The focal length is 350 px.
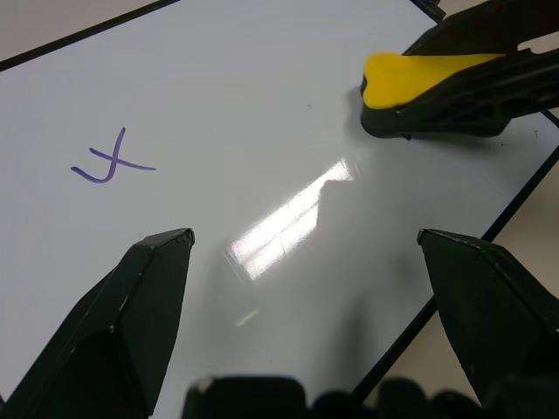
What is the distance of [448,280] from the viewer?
88 mm

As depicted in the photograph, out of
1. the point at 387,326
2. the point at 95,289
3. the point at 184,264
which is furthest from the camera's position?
the point at 387,326

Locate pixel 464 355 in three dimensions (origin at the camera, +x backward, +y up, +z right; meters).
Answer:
(-0.079, -0.033, 0.043)

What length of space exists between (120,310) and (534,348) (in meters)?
0.075

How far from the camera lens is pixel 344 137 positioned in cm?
17.0

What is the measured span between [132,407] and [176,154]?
112 mm

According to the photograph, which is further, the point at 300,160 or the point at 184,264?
the point at 300,160

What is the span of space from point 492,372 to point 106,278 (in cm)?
8.2

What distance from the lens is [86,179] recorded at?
147 millimetres

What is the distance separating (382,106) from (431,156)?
1.44 inches

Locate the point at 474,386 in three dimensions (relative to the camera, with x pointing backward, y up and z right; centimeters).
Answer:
(-7.4, -3.8, 4.3)

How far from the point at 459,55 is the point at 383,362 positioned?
5.41 inches

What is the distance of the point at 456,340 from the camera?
83 millimetres

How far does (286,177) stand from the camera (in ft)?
0.519

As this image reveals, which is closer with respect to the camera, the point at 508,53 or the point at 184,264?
the point at 184,264

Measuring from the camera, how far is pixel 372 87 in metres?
0.161

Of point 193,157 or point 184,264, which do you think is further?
point 193,157

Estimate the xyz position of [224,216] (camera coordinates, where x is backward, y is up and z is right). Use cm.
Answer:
(-14.7, -0.2, -2.3)

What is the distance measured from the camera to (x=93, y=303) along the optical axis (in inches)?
2.49

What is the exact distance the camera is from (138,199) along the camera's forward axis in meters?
0.146

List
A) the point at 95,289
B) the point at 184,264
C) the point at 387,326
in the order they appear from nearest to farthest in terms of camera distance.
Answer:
the point at 95,289 → the point at 184,264 → the point at 387,326

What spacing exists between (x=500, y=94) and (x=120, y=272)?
0.140 metres

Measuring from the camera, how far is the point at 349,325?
0.131 m
